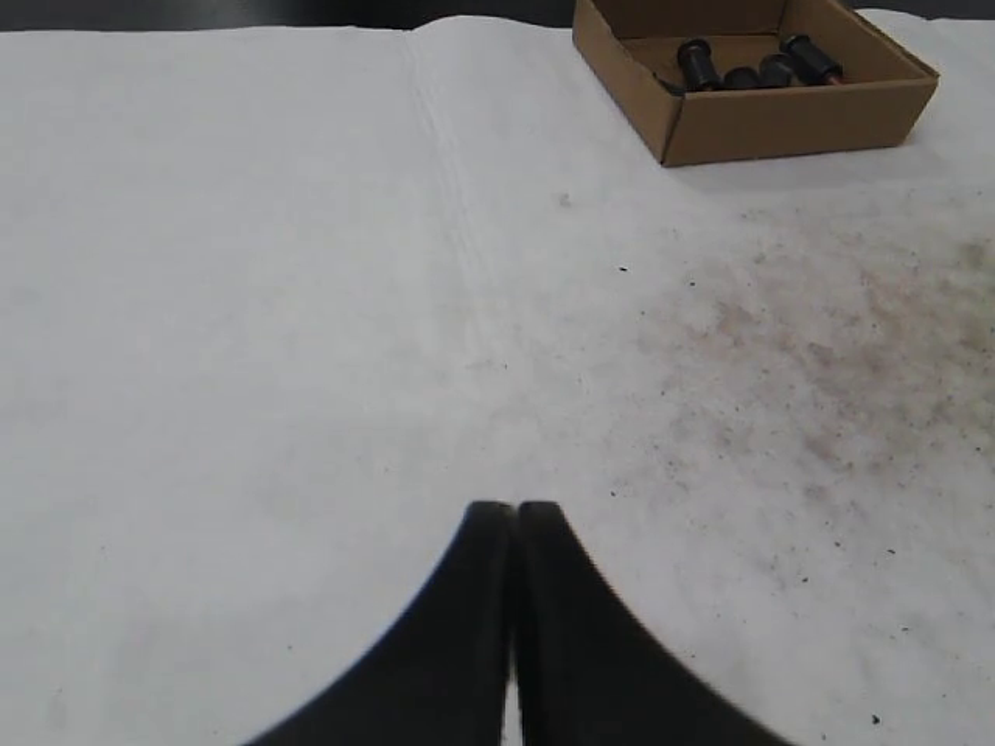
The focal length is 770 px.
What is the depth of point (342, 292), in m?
0.31
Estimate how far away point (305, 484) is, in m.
0.25
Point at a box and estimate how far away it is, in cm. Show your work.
Position in the image: (778, 131)
Edges: (602, 83), (936, 83)
Span in the image = 936 − 602 = 334 px
True span ≈ 17.6 cm
Distance from the camera = focal length × true span ÷ span in the image = 770 × 17.6 ÷ 334 = 40.6 cm
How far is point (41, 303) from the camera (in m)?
0.29
